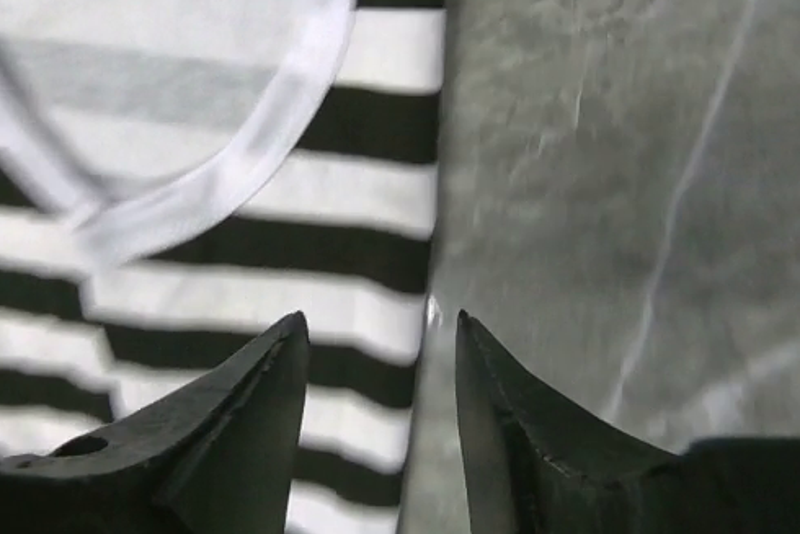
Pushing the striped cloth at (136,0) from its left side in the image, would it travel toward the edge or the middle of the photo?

The middle

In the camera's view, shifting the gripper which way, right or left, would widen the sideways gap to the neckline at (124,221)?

Right

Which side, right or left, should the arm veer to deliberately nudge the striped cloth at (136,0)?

Left

